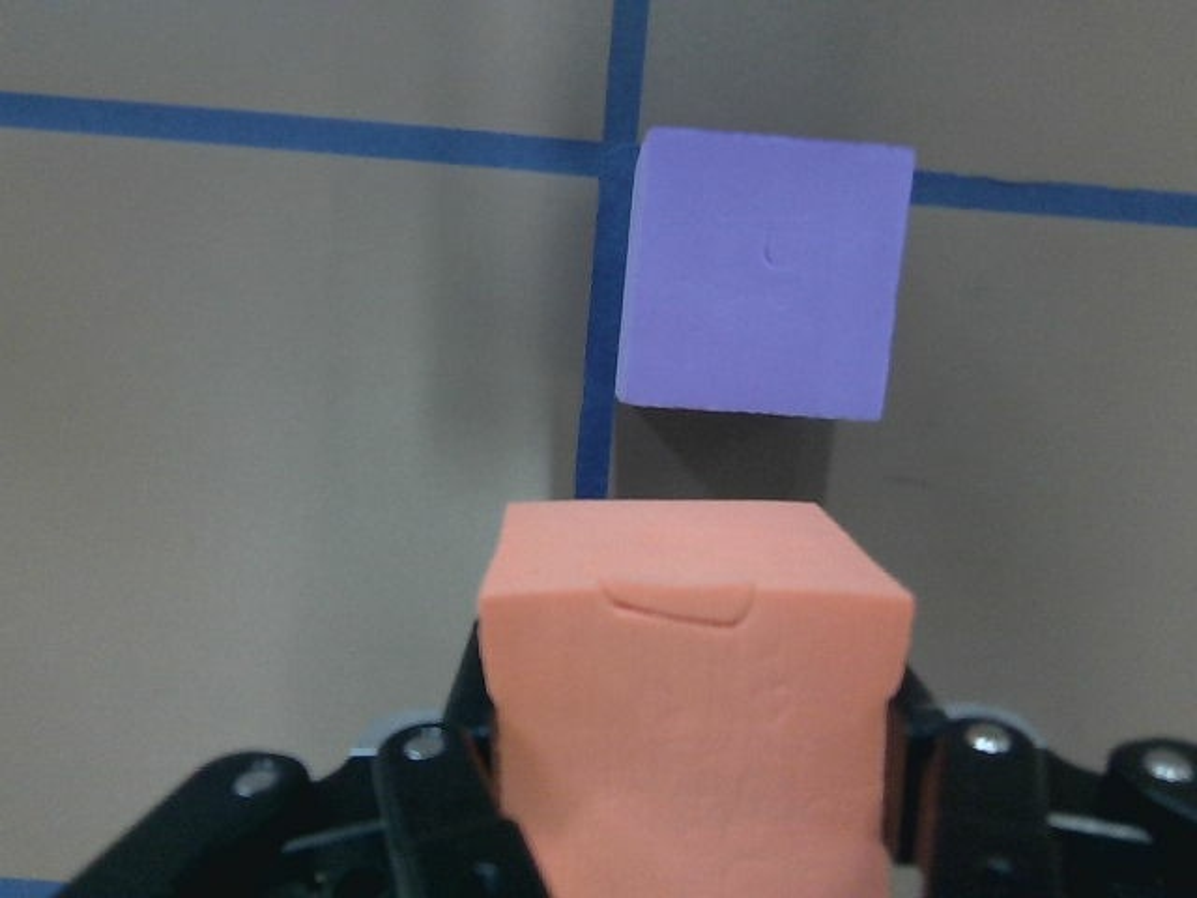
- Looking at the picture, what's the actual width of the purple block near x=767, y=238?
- around 5.9cm
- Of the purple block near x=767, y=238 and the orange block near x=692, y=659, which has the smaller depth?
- the orange block
